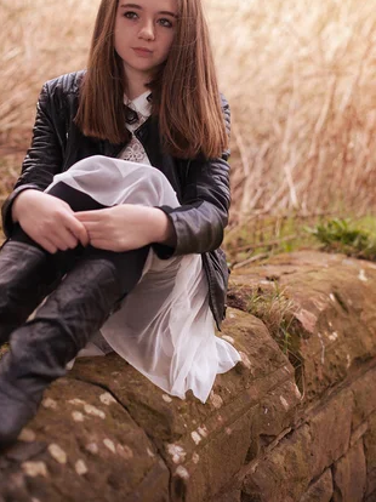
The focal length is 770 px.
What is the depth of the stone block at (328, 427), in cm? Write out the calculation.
Edge pixels: (348, 387), (312, 478)
Actual size ≈ 31.9 cm
Size in the image = √((348 - 312)² + (478 - 387)²) = 98 px
Depth = focal length × actual size / size in the image = 770 × 31.9 / 98 = 250.6 cm
